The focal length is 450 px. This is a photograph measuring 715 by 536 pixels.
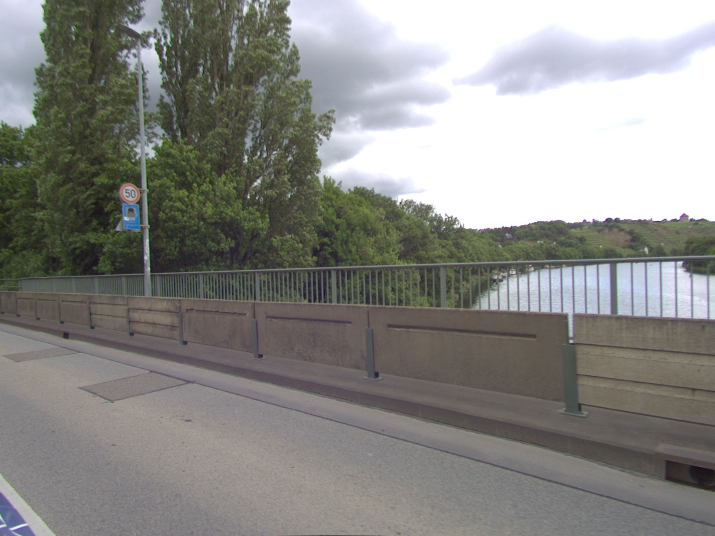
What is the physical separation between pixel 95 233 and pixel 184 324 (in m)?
23.2

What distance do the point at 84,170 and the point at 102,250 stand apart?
461cm

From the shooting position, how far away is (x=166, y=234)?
25.5 meters

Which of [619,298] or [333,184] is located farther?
[333,184]

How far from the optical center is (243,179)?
28552 millimetres

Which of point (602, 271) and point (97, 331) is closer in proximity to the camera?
point (602, 271)

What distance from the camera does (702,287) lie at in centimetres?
550

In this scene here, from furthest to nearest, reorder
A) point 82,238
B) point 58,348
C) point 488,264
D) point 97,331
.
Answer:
point 82,238, point 97,331, point 58,348, point 488,264

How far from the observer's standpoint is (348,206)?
180ft

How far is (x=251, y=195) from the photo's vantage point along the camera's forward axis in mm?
28302

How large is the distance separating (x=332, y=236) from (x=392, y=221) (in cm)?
2601

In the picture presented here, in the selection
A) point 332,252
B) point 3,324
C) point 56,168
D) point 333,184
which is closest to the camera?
point 3,324

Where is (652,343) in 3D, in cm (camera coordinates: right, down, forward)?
(223, 56, 349)

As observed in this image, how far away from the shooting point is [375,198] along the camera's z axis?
70.6 metres

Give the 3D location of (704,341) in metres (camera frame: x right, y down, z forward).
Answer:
(2.45, 0.50, 3.29)

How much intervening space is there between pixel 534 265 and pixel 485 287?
97 cm

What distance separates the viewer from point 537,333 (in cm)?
399

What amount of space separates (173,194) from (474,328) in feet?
75.0

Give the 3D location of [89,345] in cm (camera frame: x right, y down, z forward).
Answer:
(-587, 165, 947)

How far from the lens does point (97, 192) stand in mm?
25621

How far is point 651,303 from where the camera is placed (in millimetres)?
5676

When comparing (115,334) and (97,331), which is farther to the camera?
(97,331)

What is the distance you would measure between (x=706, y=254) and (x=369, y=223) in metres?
47.0
